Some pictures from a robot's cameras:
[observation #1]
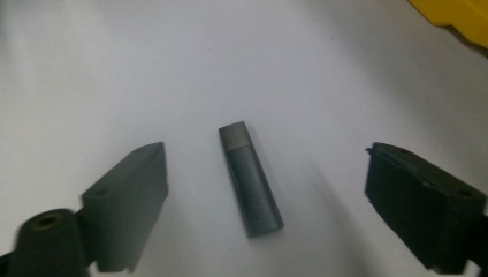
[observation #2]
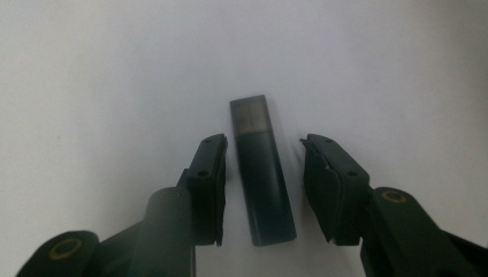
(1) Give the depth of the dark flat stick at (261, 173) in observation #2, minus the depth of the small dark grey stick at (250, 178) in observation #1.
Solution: -26 millimetres
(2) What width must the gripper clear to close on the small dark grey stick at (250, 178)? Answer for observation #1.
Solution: 17 millimetres
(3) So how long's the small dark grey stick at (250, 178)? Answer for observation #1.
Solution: 61 millimetres
